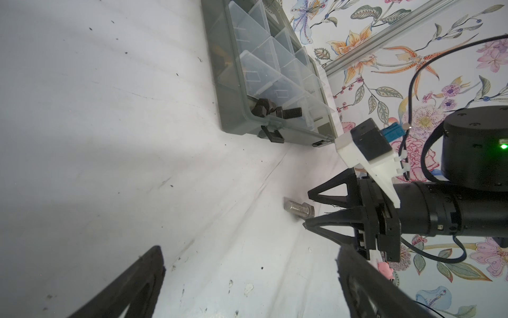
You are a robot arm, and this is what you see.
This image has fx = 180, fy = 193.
### Measure the sideways offset of the screw from the jaws. Roughly is fine.
Something like 7 centimeters to the right.

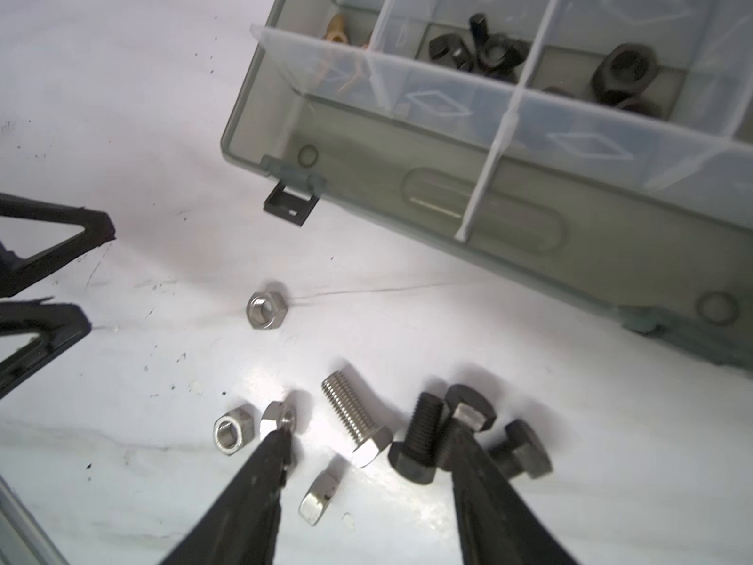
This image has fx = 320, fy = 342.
### Measure the sideways offset of the small silver hex nuts from the jaws. Roughly is fine.
Something like 7 centimeters to the left.

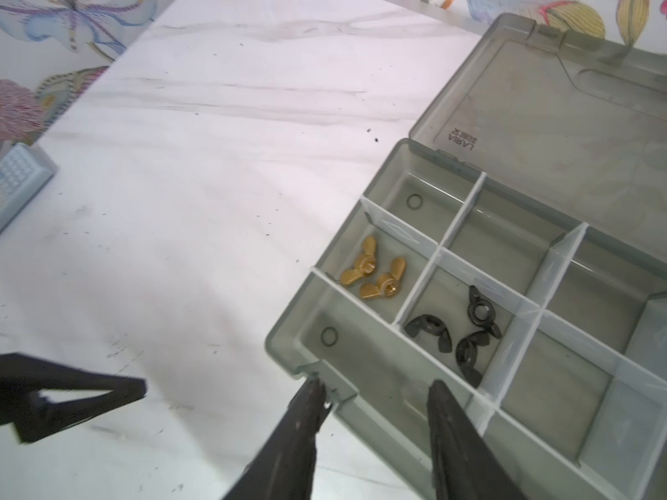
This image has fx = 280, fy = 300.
### Measure the sideways offset of the containers at (x=518, y=259) from the jaws. Roughly is fine.
Something like 13 centimeters to the right.

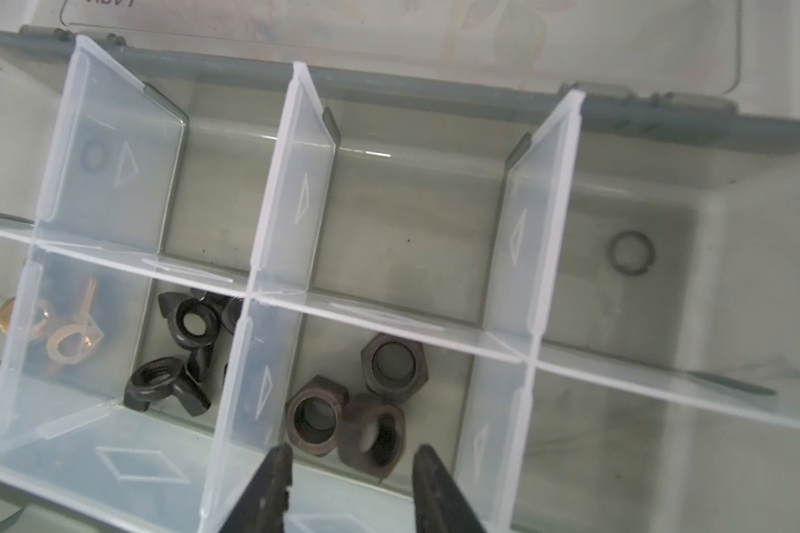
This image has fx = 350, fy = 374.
### Measure the sideways offset of the black nuts from the jaws. Roughly is fine.
Something like 2 centimeters to the right.

